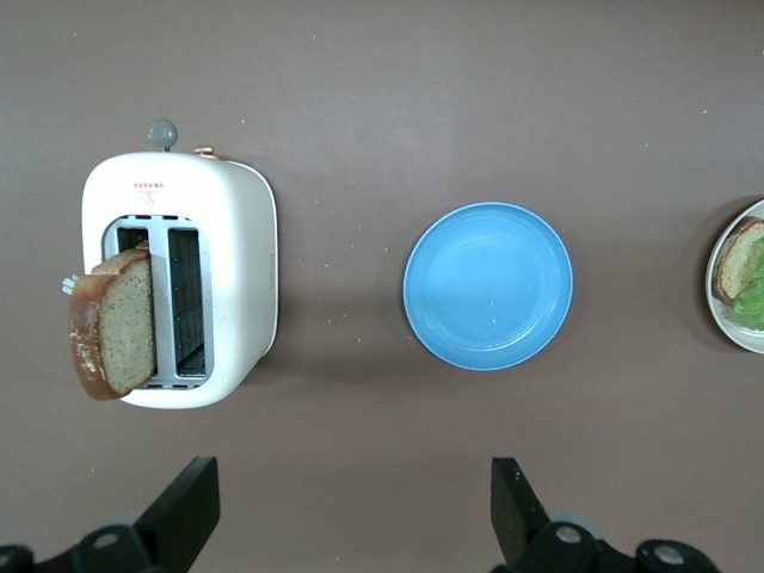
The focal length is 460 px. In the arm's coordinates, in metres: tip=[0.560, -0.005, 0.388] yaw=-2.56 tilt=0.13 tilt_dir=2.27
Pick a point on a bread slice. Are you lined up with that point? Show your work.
Bread slice: at (110, 305)
Where the gripper would land: (371, 273)
Gap right in the picture ~ -0.185 m
Gap up in the picture ~ 0.021 m (measured in the arm's xy plane; from this camera angle, the point appears below the landing spot)
Picture right, in the arm's axes = (cos(yaw), sin(yaw)) = (cos(-2.56), sin(-2.56)) = (-0.836, -0.549)
Picture up, in the arm's axes = (-sin(yaw), cos(yaw)) = (0.549, -0.836)
Move = gap right * picture right + gap up * picture up = -0.185 * (-0.836, -0.549) + 0.021 * (0.549, -0.836) = (0.166, 0.084) m
Goal = tip + move = (0.560, -0.005) + (0.166, 0.084) = (0.726, 0.079) m
Length of the move = sqrt(0.166**2 + 0.084**2) = 0.186 m
Lined up (within 0.02 m)? 0.186 >= 0.02, so no
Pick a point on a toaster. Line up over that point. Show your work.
Toaster: at (203, 208)
Where the gripper would land: (371, 273)
Gap right in the picture ~ -0.133 m
Gap up in the picture ~ 0.087 m
Picture right, in the arm's axes = (cos(yaw), sin(yaw)) = (cos(-2.56), sin(-2.56)) = (-0.836, -0.549)
Picture up, in the arm's axes = (-sin(yaw), cos(yaw)) = (0.549, -0.836)
Move = gap right * picture right + gap up * picture up = -0.133 * (-0.836, -0.549) + 0.087 * (0.549, -0.836) = (0.159, 0.000) m
Goal = tip + move = (0.560, -0.005) + (0.159, 0.000) = (0.719, -0.005) m
Length of the move = sqrt(0.159**2 + 0.000**2) = 0.159 m
Lined up already (within 0.02 m)? 0.159 >= 0.02, so no
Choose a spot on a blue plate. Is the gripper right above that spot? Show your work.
Blue plate: at (490, 271)
Where the gripper would land: (371, 273)
Gap right in the picture ~ 0.140 m
Gap up in the picture ~ 0.000 m
Picture right, in the arm's axes = (cos(yaw), sin(yaw)) = (cos(-2.56), sin(-2.56)) = (-0.836, -0.549)
Picture up, in the arm's axes = (-sin(yaw), cos(yaw)) = (0.549, -0.836)
Move = gap right * picture right + gap up * picture up = 0.140 * (-0.836, -0.549) + 0.000 * (0.549, -0.836) = (-0.117, -0.077) m
Goal = tip + move = (0.560, -0.005) + (-0.117, -0.077) = (0.443, -0.082) m
Length of the move = sqrt((-0.117)**2 + (-0.077)**2) = 0.140 m
Lined up (within 0.02 m)? 0.140 >= 0.02, so no
